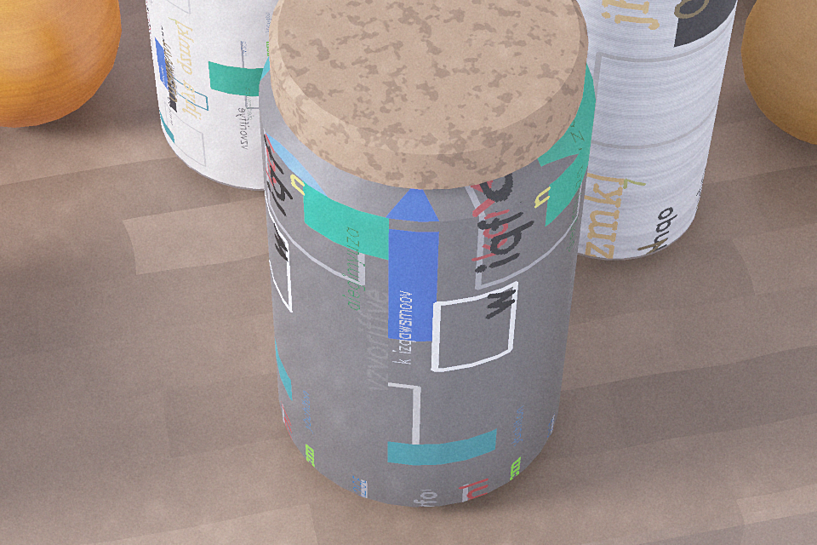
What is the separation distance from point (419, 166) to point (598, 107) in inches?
4.65

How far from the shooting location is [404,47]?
0.432 m

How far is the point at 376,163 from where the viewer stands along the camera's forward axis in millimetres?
420

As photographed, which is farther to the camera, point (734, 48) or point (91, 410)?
point (734, 48)

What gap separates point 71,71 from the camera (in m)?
0.575

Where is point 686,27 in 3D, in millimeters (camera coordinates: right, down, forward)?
(70, -61, 501)

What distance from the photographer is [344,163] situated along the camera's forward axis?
0.424 m

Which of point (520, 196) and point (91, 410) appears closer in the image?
point (520, 196)

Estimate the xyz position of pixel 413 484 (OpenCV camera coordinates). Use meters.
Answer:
(0.001, 0.054, 0.508)

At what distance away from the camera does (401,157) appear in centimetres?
41.6

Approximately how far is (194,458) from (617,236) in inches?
5.26

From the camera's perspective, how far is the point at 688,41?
50.6cm

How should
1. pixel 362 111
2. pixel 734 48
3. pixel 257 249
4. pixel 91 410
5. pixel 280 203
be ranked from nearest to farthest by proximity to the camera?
pixel 362 111 → pixel 280 203 → pixel 91 410 → pixel 257 249 → pixel 734 48

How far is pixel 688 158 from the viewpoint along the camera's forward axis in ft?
1.793

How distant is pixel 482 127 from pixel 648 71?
0.349ft

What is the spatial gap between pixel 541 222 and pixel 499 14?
0.047 m

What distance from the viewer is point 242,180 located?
1.912 ft
